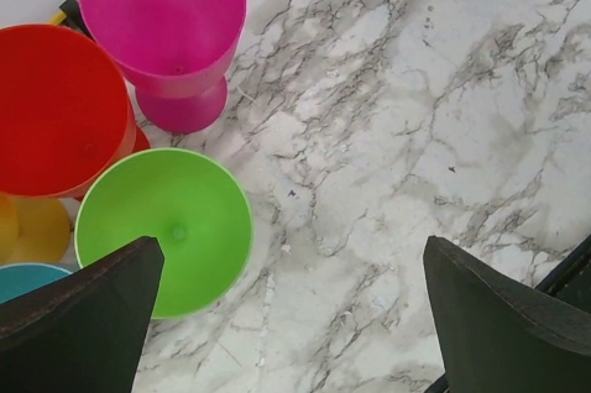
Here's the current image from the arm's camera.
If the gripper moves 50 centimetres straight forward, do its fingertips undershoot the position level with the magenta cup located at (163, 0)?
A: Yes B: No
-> B: No
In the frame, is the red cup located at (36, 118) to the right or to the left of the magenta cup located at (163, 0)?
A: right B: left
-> B: left
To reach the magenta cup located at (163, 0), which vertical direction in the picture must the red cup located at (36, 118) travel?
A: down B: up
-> B: up
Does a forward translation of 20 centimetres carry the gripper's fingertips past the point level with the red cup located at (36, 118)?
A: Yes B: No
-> A: Yes
